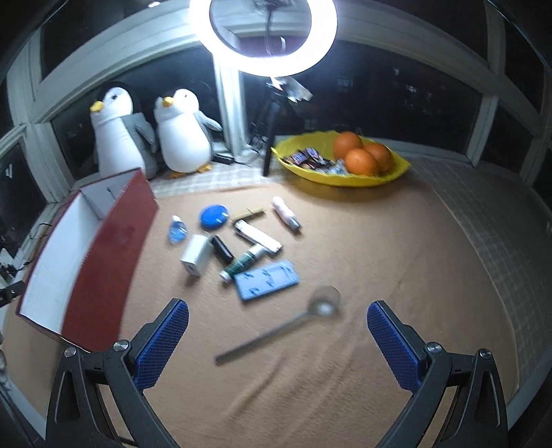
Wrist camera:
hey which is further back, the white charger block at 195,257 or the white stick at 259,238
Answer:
white stick
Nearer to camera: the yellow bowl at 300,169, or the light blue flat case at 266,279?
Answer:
light blue flat case
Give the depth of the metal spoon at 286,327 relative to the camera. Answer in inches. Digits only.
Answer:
9.3
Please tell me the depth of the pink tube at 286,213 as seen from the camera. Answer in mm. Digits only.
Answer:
339
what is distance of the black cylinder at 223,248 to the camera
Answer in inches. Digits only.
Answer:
11.8
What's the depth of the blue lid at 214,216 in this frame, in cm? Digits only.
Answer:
34.7
